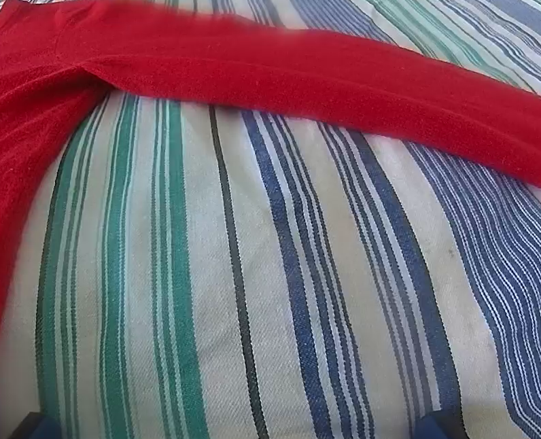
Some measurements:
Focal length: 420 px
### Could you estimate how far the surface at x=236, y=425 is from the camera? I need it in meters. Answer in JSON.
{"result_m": 0.087}

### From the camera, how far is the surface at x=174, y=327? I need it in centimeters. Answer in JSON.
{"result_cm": 10.6}

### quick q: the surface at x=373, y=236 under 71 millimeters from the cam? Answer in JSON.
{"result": false}

